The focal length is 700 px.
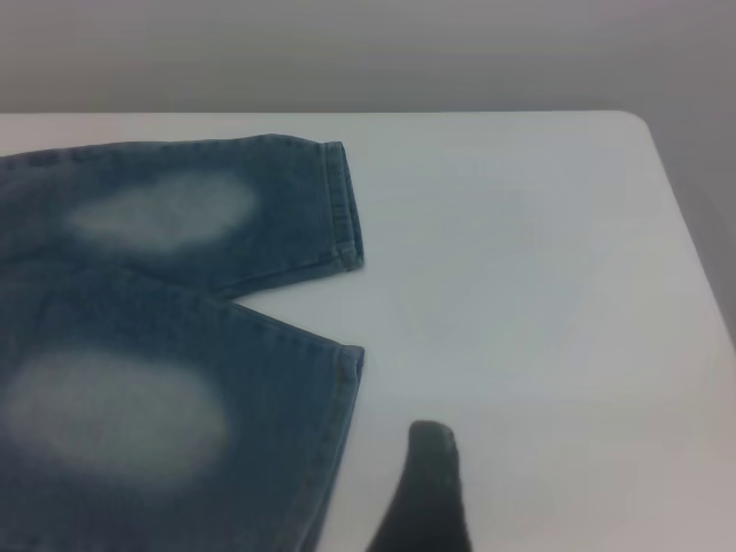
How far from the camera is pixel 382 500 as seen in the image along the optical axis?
1.508ft

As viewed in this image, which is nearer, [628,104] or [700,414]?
[700,414]

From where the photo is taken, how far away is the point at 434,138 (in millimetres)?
708

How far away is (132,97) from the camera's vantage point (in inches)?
30.31

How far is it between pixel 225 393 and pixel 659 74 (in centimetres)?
56.2

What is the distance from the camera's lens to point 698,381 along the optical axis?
522 millimetres

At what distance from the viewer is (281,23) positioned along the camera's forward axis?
702mm

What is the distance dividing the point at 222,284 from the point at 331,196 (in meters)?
0.137

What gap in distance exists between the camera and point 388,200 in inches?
25.62

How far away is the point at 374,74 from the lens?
74.7 centimetres

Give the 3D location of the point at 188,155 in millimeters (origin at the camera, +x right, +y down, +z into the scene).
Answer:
(-166, -121, 672)

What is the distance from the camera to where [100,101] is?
775 millimetres

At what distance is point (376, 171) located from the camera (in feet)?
2.218

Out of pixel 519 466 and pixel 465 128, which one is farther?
pixel 465 128

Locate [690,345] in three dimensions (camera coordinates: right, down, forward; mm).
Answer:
(252, 49, 542)

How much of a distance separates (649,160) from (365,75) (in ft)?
0.985

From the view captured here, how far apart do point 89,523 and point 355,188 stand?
0.365m

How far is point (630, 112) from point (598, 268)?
28.0 centimetres

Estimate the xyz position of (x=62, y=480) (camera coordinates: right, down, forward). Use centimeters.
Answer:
(-19.6, 13.0, 46.3)

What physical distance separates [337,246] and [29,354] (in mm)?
255
